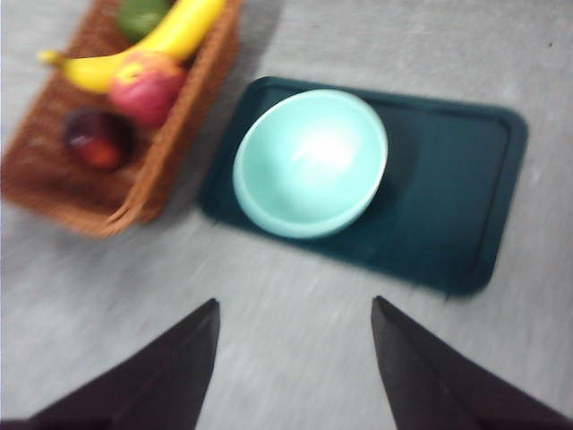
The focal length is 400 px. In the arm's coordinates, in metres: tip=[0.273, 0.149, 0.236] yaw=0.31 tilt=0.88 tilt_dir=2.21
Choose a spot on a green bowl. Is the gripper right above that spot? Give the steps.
Green bowl: at (309, 166)
Going straight down, the gripper lands at: (392, 369)
Gap right in the image ~ -0.057 m
Gap up in the image ~ 0.175 m
Image right, in the arm's axes = (cos(yaw), sin(yaw)) = (cos(0.31), sin(0.31)) = (0.952, 0.305)
Image up, in the arm's axes = (-sin(yaw), cos(yaw)) = (-0.305, 0.952)
Move = gap right * image right + gap up * image up = -0.057 * (0.952, 0.305) + 0.175 * (-0.305, 0.952) = (-0.108, 0.149) m
New position = tip + move = (0.273, 0.149) + (-0.108, 0.149) = (0.165, 0.298) m
Length of the move = sqrt((-0.108)**2 + 0.149**2) = 0.184 m
Lined up (within 0.02 m)? 0.184 >= 0.02, so no
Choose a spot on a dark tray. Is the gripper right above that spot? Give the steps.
Dark tray: at (431, 228)
Going straight down, the gripper lands at: (392, 369)
Gap right in the image ~ 0.041 m
Gap up in the image ~ 0.105 m
Image right, in the arm's axes = (cos(yaw), sin(yaw)) = (cos(0.31), sin(0.31)) = (0.952, 0.305)
Image up, in the arm's axes = (-sin(yaw), cos(yaw)) = (-0.305, 0.952)
Move = gap right * image right + gap up * image up = 0.041 * (0.952, 0.305) + 0.105 * (-0.305, 0.952) = (0.007, 0.112) m
New position = tip + move = (0.273, 0.149) + (0.007, 0.112) = (0.280, 0.261) m
Length of the move = sqrt(0.007**2 + 0.112**2) = 0.112 m
Lined up (within 0.02 m)? 0.112 >= 0.02, so no
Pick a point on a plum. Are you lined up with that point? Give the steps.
Plum: at (98, 136)
Going straight down, the gripper lands at: (392, 369)
Gap right in the image ~ -0.251 m
Gap up in the image ~ 0.210 m
Image right, in the arm's axes = (cos(yaw), sin(yaw)) = (cos(0.31), sin(0.31)) = (0.952, 0.305)
Image up, in the arm's axes = (-sin(yaw), cos(yaw)) = (-0.305, 0.952)
Move = gap right * image right + gap up * image up = -0.251 * (0.952, 0.305) + 0.210 * (-0.305, 0.952) = (-0.303, 0.123) m
New position = tip + move = (0.273, 0.149) + (-0.303, 0.123) = (-0.030, 0.272) m
Length of the move = sqrt((-0.303)**2 + 0.123**2) = 0.327 m
Lined up (within 0.02 m)? 0.327 >= 0.02, so no
